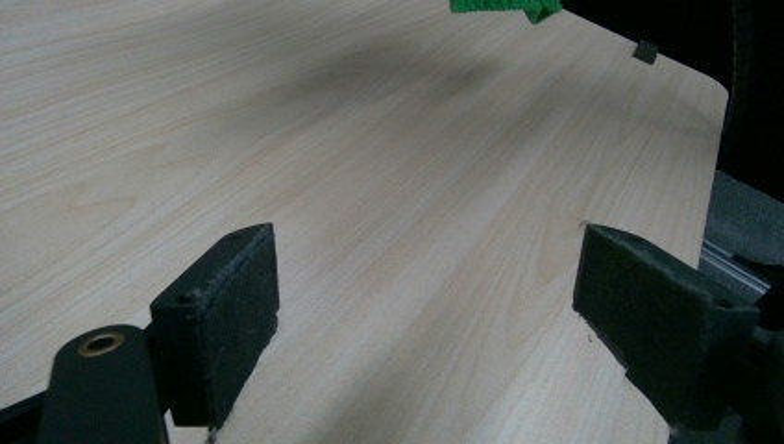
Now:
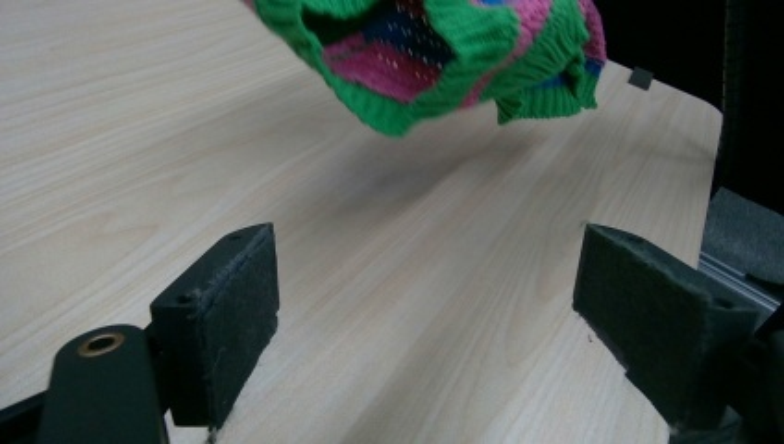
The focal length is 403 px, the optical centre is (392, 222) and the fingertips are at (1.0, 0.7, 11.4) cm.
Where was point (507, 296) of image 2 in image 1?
[507, 276]
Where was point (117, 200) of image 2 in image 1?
[91, 170]
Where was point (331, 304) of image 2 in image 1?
[324, 283]
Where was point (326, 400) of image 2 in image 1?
[318, 384]
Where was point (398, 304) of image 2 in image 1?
[394, 283]
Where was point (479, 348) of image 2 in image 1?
[479, 330]
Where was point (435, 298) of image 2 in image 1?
[433, 277]
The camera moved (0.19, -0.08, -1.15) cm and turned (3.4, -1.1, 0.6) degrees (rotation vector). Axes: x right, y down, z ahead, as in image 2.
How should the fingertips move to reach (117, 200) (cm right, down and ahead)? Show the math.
Match in image 1: (91, 170)
Lens distortion: small
Corrected for the turn = (91, 170) rotated by (-3.4, 1.1, -0.6) degrees = (104, 198)
Parallax in x = 104 - 117 = -13 px
Pixels from centre = 104 - 392 = -288 px
Depth = (focal length * move right - pixels from centre * move ahead) / parallax = (403 * 0.19 - (-288) * (-1.15)) / (-13) = (76.57 - 331.2) / (-13) = -254.63 / (-13) = 19.6 cm
Right of the camera = (x - centre x) * depth / focal length = (117 - 392) * 19.6 / 403 = -13.4 cm
Down from the camera = (y - centre y) * depth / focal length = (200 - 222) * 19.6 / 403 = -1.1 cm
Offset = (right, down, depth) - fingertips = (-13.4, -1.1, 19.6) - (1.0, 0.7, 11.4) = (-14.4, -1.8, 8.2) cm
Between the fingers? no
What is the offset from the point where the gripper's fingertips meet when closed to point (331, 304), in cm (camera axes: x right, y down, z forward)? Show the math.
Match in image 1: (324, 283)
Lens distortion: small
Corrected for the turn = (324, 283) rotated by (-3.4, 1.1, -0.6) degrees = (332, 308)
Parallax in y = 308 - 304 = 4 px, too small to triangulate
Estimated depth ≈ 18.1 cm
Right of the camera = (x - centre x) * depth / focal length = (331 - 392) * 18.1 / 403 = -2.7 cm
Down from the camera = (y - centre y) * depth / focal length = (304 - 222) * 18.1 / 403 = 3.7 cm
Offset = (right, down, depth) - fingertips = (-2.7, 3.7, 18.1) - (1.0, 0.7, 11.4) = (-3.7, 3.0, 6.7) cm
Between the fingers? no
